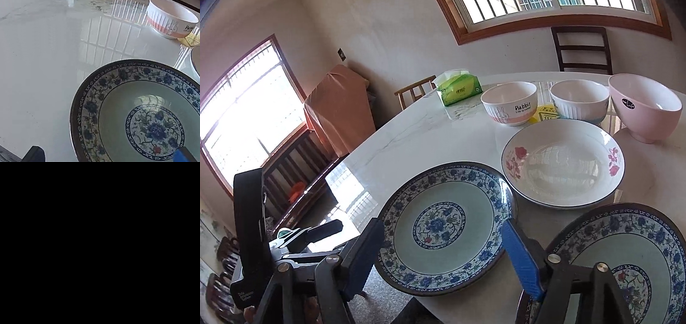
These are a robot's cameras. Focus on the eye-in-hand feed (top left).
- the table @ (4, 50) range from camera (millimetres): 242
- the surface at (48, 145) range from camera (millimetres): 156
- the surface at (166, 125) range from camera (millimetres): 187
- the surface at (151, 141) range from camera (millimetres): 170
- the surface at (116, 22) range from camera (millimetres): 349
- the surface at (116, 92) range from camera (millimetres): 200
